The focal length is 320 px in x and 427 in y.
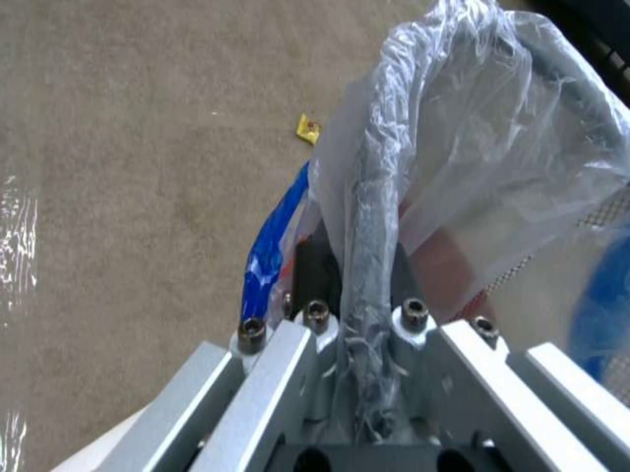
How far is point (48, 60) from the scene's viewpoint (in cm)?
55.2

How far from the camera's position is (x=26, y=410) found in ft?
1.168

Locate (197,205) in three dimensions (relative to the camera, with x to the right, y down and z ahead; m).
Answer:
(-0.204, -0.038, 0.551)

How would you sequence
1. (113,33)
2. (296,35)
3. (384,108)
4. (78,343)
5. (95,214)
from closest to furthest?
(384,108) < (78,343) < (95,214) < (113,33) < (296,35)

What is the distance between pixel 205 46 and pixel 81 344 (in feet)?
1.785

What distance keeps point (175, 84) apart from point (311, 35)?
0.448m

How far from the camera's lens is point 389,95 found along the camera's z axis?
0.121 meters

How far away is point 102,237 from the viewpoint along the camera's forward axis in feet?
1.529

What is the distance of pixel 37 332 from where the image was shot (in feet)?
1.275

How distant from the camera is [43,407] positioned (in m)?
0.362

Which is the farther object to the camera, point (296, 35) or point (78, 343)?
point (296, 35)

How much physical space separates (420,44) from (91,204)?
518 millimetres

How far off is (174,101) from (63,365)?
400mm

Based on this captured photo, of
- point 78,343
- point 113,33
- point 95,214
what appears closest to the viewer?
point 78,343

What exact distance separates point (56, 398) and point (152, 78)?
457 millimetres

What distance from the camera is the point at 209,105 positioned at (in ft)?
2.166

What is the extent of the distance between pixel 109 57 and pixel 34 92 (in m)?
0.137

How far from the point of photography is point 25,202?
1.455 feet

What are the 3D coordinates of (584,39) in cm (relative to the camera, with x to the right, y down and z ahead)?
(175.4, -95.8, 208.1)

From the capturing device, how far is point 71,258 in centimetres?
43.7

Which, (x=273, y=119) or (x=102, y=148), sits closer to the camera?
(x=102, y=148)

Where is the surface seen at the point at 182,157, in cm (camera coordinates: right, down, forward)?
(-24.3, -10.5, 58.0)

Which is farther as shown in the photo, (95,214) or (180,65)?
(180,65)
